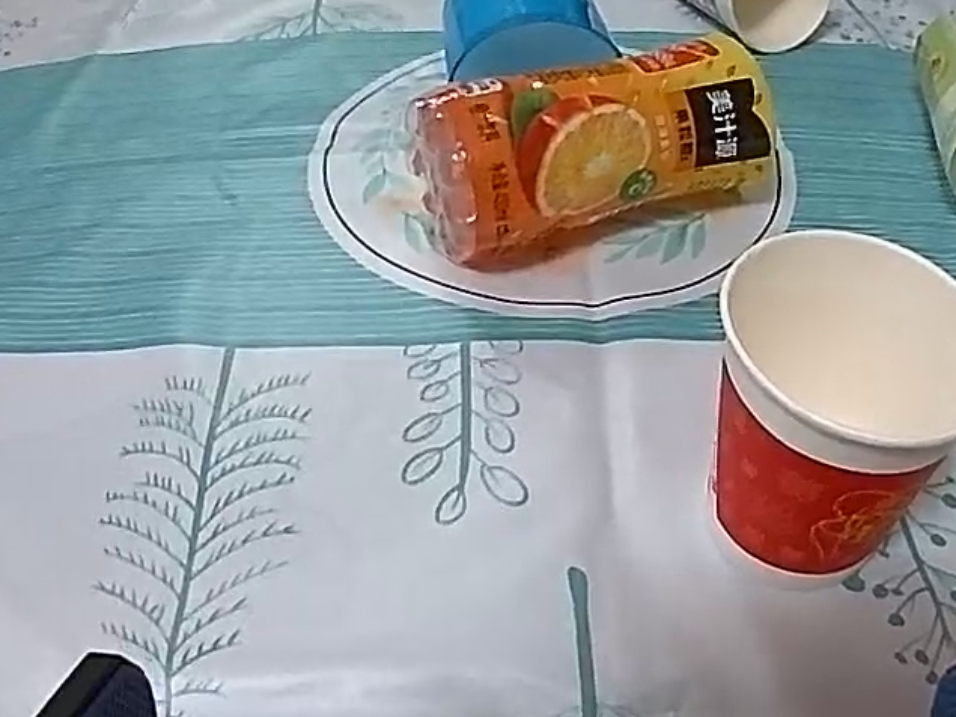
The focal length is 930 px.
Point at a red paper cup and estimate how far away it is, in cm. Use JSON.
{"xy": [858, 363], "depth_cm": 22.6}
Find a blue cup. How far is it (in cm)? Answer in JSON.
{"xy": [517, 9], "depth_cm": 34.1}
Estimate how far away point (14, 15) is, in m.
0.488
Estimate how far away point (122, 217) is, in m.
0.348
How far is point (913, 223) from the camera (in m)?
0.353
